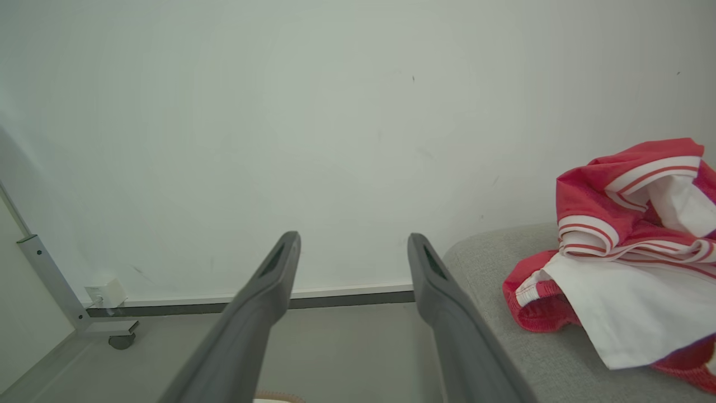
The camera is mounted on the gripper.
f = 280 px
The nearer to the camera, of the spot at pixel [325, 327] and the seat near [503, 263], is the seat near [503, 263].
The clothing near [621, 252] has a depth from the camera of 9.5 in.
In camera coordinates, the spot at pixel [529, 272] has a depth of 11.3 in.
